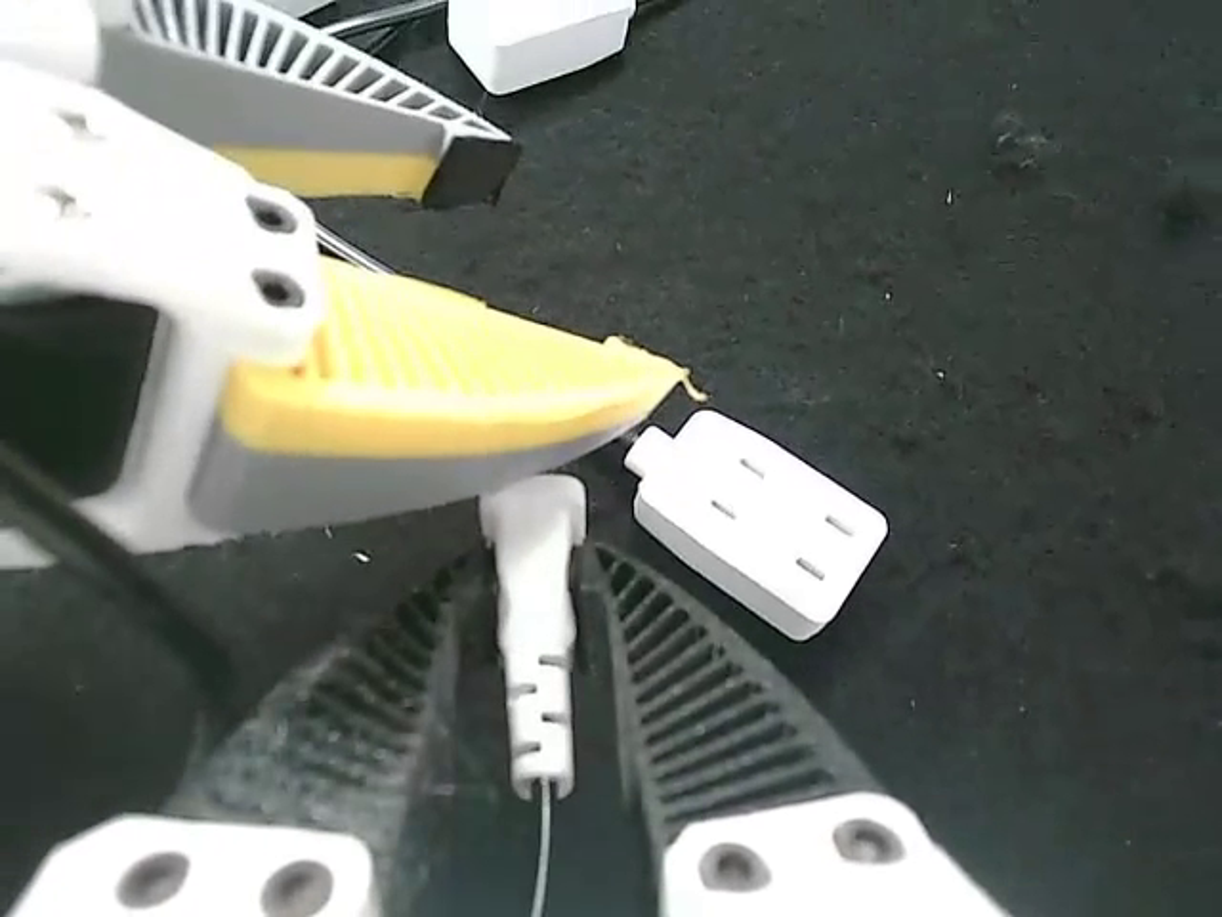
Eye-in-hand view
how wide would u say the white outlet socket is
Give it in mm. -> 33 mm.
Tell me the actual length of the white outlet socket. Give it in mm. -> 57 mm.
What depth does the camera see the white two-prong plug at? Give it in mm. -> 115 mm.
